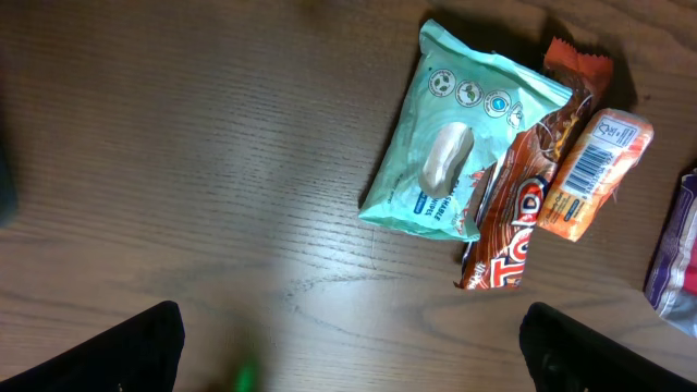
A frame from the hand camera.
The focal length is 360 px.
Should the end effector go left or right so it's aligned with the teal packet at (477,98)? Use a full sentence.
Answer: In the photo, the teal packet at (477,98) is found to the right of the gripper.
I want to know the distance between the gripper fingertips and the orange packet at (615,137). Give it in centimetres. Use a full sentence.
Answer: The gap from the gripper tips to the orange packet at (615,137) is around 19.5 cm.
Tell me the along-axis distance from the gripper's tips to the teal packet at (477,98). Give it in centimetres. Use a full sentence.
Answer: The teal packet at (477,98) lies ahead of the gripper tips, along the gripper axis, by 11.2 cm.
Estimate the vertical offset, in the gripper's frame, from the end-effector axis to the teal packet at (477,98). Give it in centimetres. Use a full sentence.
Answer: The up/down move of the end effector in its own frame that lines it up with the teal packet at (477,98) is 3.8 cm up.
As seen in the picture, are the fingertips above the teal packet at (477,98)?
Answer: No.
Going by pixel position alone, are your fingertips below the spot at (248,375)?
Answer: No.
